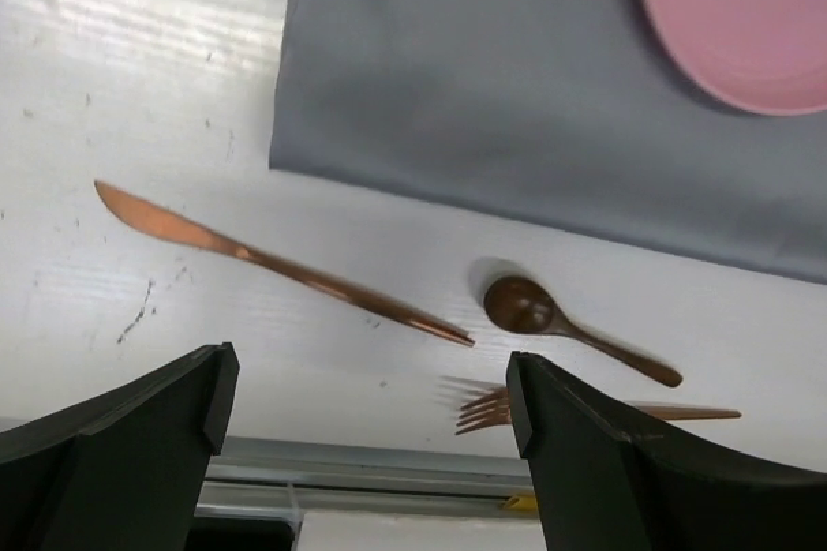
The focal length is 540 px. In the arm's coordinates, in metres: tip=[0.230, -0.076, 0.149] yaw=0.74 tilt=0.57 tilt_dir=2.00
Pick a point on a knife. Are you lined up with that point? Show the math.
Knife: at (281, 262)
Spot straight below the gripper: (327, 242)
Error right in the picture ≈ -0.024 m
Error up in the picture ≈ -0.010 m
Picture right, in the arm's axes = (cos(yaw), sin(yaw)) = (cos(0.74), sin(0.74)) = (0.738, 0.674)
Picture up, in the arm's axes = (-sin(yaw), cos(yaw)) = (-0.674, 0.738)
Move = error right × picture right + error up × picture up = -0.024 × (0.738, 0.674) + (-0.010) × (-0.674, 0.738) = (-0.011, -0.024) m
Goal = tip + move = (0.230, -0.076) + (-0.011, -0.024) = (0.219, -0.100) m
Distance to move = √((-0.011)² + (-0.024)²) = 0.026 m
Lined up (within 0.02 m)? 0.026 ≥ 0.02, so no
